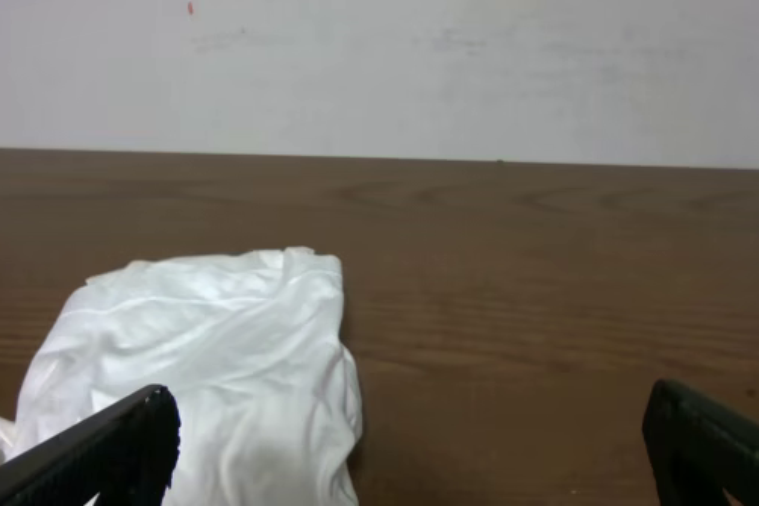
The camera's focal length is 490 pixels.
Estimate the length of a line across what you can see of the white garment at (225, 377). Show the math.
Actual size ≈ 16.5 cm
Edges: (26, 377), (355, 377)
Size in the image = 355 - 26 = 329 px
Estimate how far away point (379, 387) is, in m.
0.309
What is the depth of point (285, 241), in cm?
44.7
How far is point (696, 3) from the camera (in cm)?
53.9
